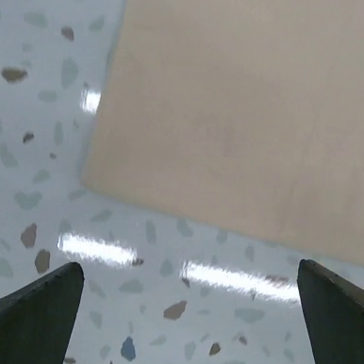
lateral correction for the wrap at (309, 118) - Right
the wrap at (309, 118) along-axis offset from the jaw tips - 0.165 m
